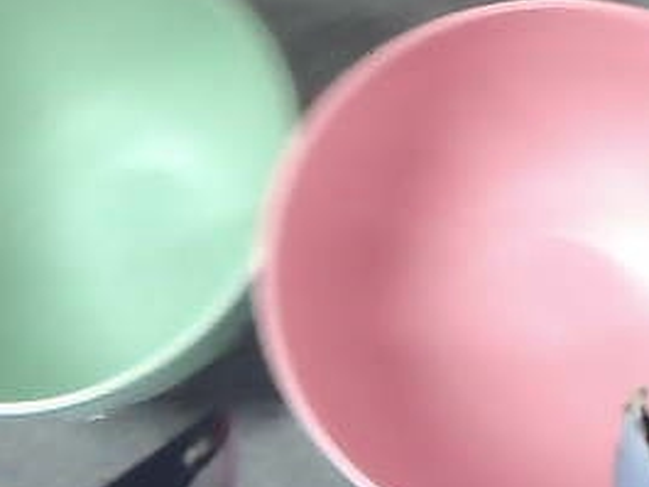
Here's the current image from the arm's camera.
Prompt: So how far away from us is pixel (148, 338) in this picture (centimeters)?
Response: It's about 38.0 centimeters away.

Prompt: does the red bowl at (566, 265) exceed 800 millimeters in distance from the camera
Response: No

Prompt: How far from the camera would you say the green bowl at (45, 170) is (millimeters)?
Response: Estimated at 403 millimeters.

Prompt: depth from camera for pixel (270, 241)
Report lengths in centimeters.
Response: The camera is 28.7 centimeters from pixel (270, 241).

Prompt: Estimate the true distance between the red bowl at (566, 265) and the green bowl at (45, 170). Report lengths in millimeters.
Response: I'd say 188 millimeters.

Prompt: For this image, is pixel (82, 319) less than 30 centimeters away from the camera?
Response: No

